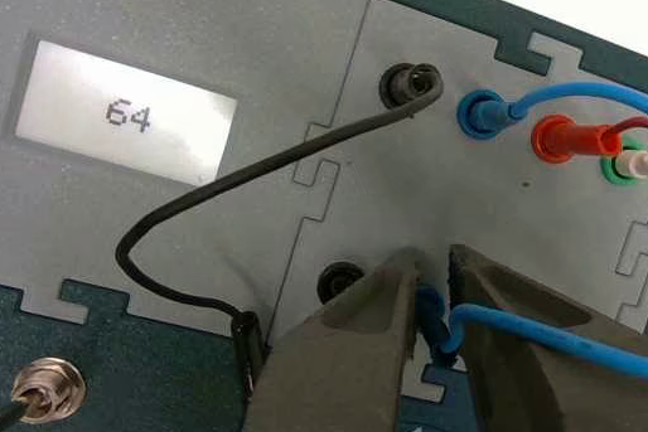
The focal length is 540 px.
Q1. To switch this shot from landscape to portrait, suppose you rotate it a quarter turn to the right, clockwise. Would the red plug then sit above or below the white display?
A1. below

Q2. If someone behind the camera can't find the red plug, should I say check to the left or right of the white display?
A2. right

